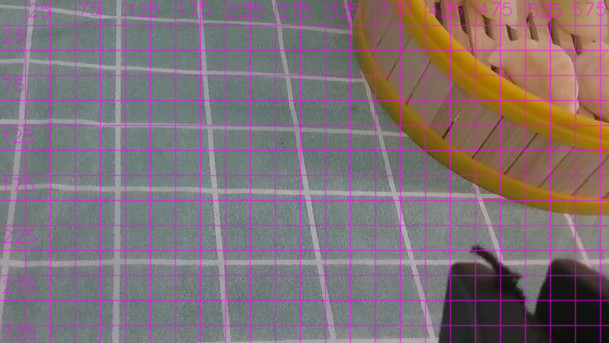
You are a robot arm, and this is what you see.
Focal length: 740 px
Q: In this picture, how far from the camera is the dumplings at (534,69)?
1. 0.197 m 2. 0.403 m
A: 2.
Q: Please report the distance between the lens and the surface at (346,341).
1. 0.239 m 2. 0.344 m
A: 2.
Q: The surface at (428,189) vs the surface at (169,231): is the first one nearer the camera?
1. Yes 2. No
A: 2.
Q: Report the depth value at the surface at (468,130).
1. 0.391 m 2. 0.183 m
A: 1.
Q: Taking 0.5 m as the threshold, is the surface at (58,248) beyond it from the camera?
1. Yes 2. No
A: 2.
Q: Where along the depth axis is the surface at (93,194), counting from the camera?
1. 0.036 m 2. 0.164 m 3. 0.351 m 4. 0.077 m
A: 3.
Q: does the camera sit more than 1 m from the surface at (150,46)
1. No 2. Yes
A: 1.
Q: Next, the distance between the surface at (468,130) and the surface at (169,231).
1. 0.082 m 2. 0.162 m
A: 2.
